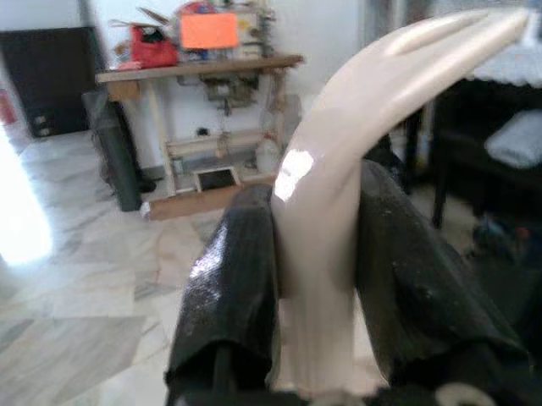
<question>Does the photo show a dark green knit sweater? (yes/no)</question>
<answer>No.</answer>
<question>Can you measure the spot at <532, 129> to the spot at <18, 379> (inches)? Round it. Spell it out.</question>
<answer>Sixty-seven inches.</answer>
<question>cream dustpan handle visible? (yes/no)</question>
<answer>Yes.</answer>
